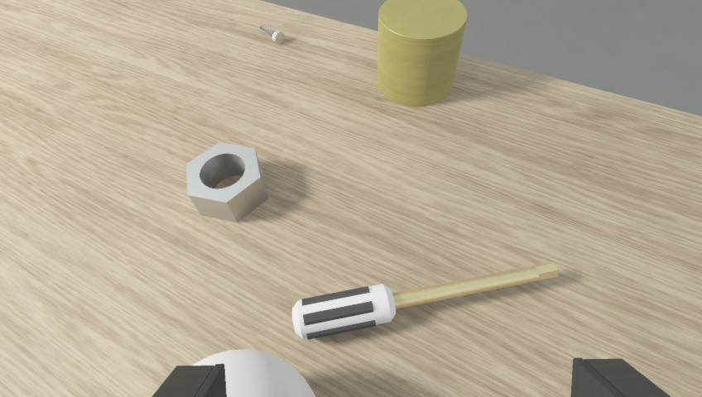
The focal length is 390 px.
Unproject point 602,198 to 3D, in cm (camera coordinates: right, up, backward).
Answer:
(13.9, 0.0, -21.5)

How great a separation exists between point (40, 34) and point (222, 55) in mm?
173

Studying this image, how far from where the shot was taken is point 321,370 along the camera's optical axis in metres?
0.17

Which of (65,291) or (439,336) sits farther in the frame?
(65,291)

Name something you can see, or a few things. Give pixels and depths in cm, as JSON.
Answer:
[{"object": "nut", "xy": [220, 169], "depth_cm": 22.7}, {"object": "screwdriver", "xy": [385, 303], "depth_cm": 16.8}, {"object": "cylinder", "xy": [419, 50], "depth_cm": 22.7}, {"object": "bolt", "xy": [276, 35], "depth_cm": 30.5}]

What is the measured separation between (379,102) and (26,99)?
0.853 feet

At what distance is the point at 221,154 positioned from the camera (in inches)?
8.61

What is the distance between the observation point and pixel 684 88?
3.914 feet

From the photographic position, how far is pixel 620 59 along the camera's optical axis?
1284 mm

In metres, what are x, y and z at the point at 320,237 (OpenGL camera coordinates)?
(-0.016, -0.021, -0.208)

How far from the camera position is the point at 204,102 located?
27.6cm

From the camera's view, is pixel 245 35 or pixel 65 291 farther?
pixel 245 35

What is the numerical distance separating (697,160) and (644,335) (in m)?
0.12

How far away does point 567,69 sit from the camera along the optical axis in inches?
49.88

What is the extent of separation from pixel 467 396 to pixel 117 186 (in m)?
0.22

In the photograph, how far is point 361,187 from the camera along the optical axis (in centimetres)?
22.6

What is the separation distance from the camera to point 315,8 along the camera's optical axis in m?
1.55

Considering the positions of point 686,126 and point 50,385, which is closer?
point 50,385
